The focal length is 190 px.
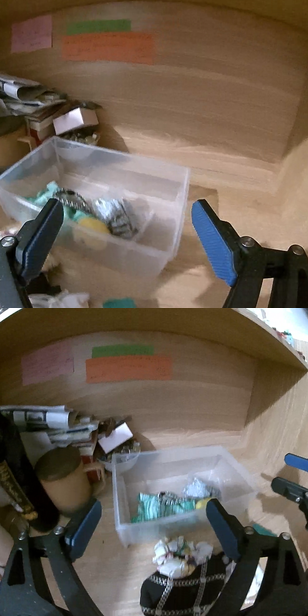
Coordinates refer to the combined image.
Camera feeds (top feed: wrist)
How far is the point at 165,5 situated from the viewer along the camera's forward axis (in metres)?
0.28

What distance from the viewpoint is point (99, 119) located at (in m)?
0.42

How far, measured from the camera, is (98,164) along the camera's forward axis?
33.4cm

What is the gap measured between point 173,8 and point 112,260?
41.2cm

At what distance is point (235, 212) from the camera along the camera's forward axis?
32.5 cm

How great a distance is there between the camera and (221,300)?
18.4cm

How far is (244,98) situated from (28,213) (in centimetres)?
40.9

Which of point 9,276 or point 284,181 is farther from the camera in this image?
point 284,181

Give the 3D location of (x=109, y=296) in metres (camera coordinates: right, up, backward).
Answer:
(-0.046, -0.170, -0.181)

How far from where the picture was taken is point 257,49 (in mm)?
286

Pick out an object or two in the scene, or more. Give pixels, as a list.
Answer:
- clear plastic bin (172, 195)

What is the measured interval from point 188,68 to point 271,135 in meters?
0.22

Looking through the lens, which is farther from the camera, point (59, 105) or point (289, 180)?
point (59, 105)

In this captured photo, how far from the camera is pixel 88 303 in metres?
0.17

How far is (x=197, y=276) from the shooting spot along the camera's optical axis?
0.22 m

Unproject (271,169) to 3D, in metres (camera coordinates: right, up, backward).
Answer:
(0.277, -0.035, -0.394)

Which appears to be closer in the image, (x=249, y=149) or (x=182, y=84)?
(x=182, y=84)

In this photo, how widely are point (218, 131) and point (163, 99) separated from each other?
5.16 inches
